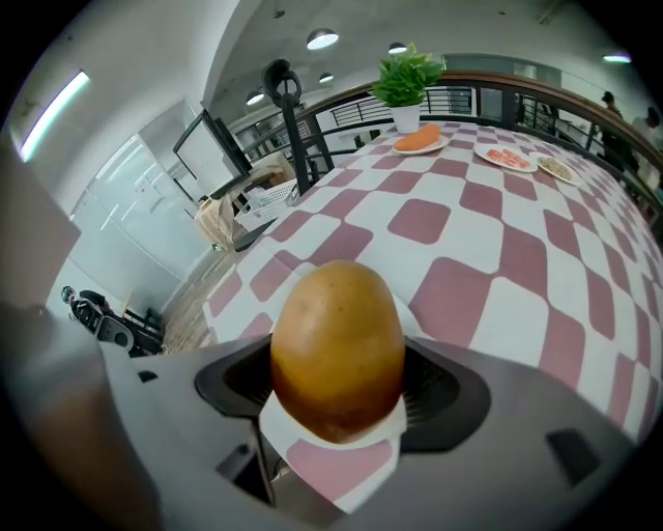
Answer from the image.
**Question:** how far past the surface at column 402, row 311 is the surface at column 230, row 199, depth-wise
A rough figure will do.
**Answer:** Close to 759 millimetres.

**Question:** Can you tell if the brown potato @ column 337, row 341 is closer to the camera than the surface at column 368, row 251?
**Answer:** Yes.

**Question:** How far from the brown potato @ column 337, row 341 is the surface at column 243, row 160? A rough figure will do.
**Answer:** 1332 millimetres or so.

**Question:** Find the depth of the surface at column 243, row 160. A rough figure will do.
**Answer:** It's 914 millimetres away.

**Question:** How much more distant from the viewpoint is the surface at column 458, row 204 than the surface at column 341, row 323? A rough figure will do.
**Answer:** My estimate is 131 millimetres.

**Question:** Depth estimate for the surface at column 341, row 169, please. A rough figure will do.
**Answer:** About 384 millimetres from the camera.

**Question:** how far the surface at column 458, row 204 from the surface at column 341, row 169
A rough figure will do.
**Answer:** roughly 307 millimetres

